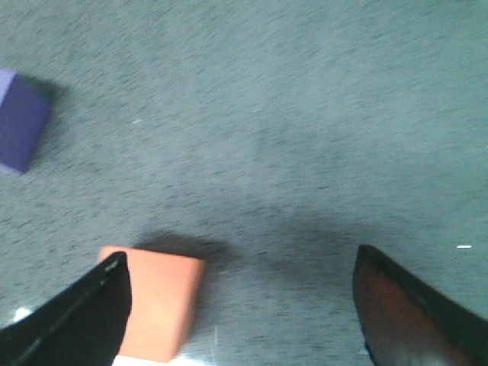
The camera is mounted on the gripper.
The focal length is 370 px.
how far left or right do the fingers have to go to be in line with the pebbled orange cube at (165, 280)
Round it.
Answer: The side offset from the fingertips to the pebbled orange cube at (165, 280) works out to 2 inches left.
Tell me whether the jaws would still fall short of the pebbled orange cube at (165, 280) once pushed 1 inch along their axis.
Answer: Yes.
What's the lateral misalignment of the purple cube at (24, 110) relative to the jaws? Round it.
Answer: Measured sideways from the fingers, the position of the purple cube at (24, 110) is 6 inches left.
How far ahead, along the approach direction, is the purple cube at (24, 110) from the gripper fingers? Round it.
Answer: Along where the gripper points, the separation between its tips and the purple cube at (24, 110) is 7 inches.
